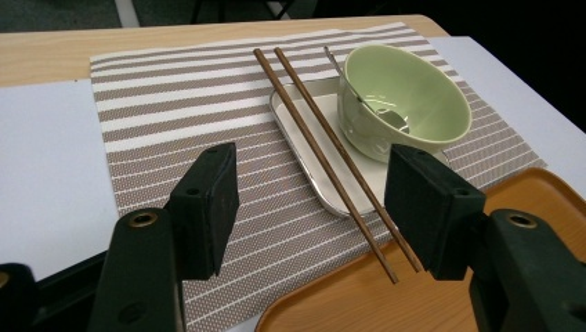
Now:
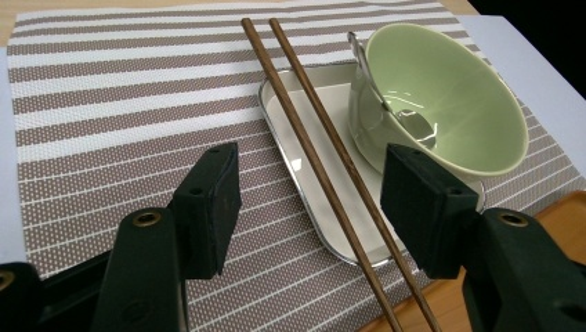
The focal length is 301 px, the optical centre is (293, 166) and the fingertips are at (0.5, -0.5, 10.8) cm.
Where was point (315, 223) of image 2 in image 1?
[318, 192]
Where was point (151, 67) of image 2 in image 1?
[189, 87]
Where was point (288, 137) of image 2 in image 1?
[294, 132]
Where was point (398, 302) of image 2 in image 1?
[383, 243]
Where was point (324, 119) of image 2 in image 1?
[321, 119]
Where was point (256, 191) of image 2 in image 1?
[271, 171]
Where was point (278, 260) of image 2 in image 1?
[286, 219]
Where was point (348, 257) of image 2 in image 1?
[343, 211]
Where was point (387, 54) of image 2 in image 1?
[363, 68]
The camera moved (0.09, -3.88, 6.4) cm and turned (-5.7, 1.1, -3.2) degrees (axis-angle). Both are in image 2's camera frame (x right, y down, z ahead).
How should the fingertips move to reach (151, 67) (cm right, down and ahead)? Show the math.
Same point in image 1: (189, 87)
Lens distortion: small
With the camera's turn undone = (189, 87) rotated by (5.7, -1.1, 3.2) degrees = (185, 47)
Parallax in x = 185 - 151 = 34 px
Pixels from centre = 185 - 293 = -108 px
Depth = (focal length * move right - pixels from centre * move ahead) / parallax = (301 * 0.09 - (-108) * 6.4) / 34 = (27.09 - (-691.2)) / 34 = 718.29 / 34 = 21.1 cm
Right of the camera = (x - centre x) * depth / focal length = (151 - 293) * 21.1 / 301 = -10.0 cm
Down from the camera = (y - centre y) * depth / focal length = (67 - 166) * 21.1 / 301 = -6.9 cm
Offset = (right, down, depth) - fingertips = (-10.0, -6.9, 21.1) - (0.5, -0.5, 10.8) = (-10.5, -6.4, 10.3) cm
Would the fingertips close on that exact spot? no
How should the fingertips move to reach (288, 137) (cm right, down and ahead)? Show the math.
Same point in image 1: (294, 132)
Lens distortion: small
With the camera's turn undone = (294, 132) rotated by (5.7, -1.1, 3.2) degrees = (291, 101)
Parallax in y = 101 - 137 = -36 px
Pixels from centre = 101 - 166 = -65 px
Depth = (focal length * move down - pixels from centre * move ahead) / parallax = (301 * (-3.88) - (-65) * 6.4) / (-36) = (-1167.88 - (-416)) / (-36) = -751.88 / (-36) = 20.9 cm
Right of the camera = (x - centre x) * depth / focal length = (288 - 293) * 20.9 / 301 = -0.3 cm
Down from the camera = (y - centre y) * depth / focal length = (137 - 166) * 20.9 / 301 = -2.0 cm
Offset = (right, down, depth) - fingertips = (-0.3, -2.0, 20.9) - (0.5, -0.5, 10.8) = (-0.8, -1.5, 10.1) cm
Would the fingertips close on that exact spot? no
